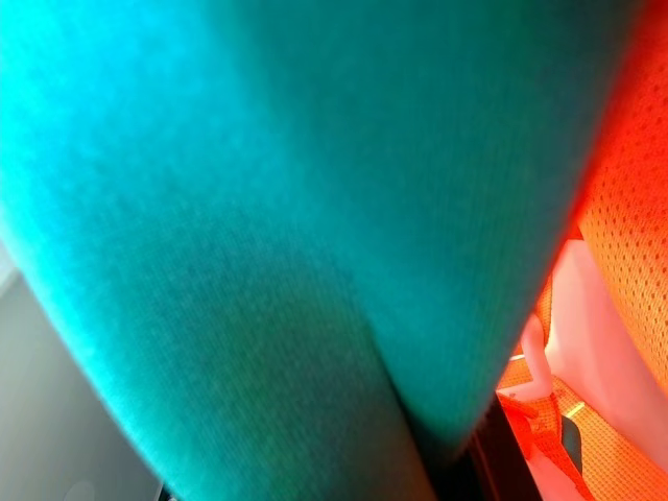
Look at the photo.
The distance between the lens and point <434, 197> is 5 cm.
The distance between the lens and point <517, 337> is 6 cm.
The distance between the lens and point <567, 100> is 5 cm.
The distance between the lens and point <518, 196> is 5 cm.
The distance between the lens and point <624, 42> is 5 cm.
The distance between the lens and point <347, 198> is 5 cm.
